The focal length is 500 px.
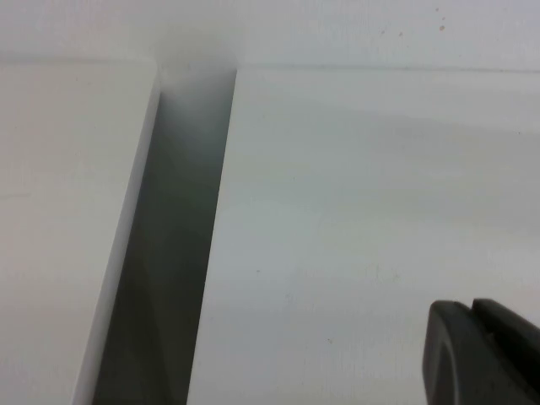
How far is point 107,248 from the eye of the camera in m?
0.33

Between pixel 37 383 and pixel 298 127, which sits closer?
pixel 37 383

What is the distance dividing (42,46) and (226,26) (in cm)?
19.0

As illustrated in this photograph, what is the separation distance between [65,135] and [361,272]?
0.895 feet

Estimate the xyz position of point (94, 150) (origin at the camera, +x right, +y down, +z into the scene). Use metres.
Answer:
(-0.142, -0.044, 0.410)

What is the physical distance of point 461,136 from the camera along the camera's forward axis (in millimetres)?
432

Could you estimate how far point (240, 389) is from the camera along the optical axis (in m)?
0.26

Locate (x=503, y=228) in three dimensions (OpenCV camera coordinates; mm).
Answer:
(159, 16, 348)

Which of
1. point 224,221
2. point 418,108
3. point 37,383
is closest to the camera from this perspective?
point 37,383

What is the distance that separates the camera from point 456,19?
1.514 ft

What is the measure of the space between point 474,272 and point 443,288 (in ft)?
0.08

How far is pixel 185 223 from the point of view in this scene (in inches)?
25.82

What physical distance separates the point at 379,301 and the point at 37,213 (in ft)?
0.78

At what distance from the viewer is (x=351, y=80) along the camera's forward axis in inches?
19.72

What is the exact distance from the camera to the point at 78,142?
41.9cm

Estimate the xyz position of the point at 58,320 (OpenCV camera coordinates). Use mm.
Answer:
(-120, 65, 287)

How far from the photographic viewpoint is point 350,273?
0.32m

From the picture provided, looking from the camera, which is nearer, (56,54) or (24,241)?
(24,241)

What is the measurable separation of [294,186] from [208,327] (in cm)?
13.6

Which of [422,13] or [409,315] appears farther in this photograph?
[422,13]

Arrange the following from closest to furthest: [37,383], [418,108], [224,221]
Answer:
[37,383], [224,221], [418,108]

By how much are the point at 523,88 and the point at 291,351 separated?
1.236 feet

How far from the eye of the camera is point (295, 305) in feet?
0.98
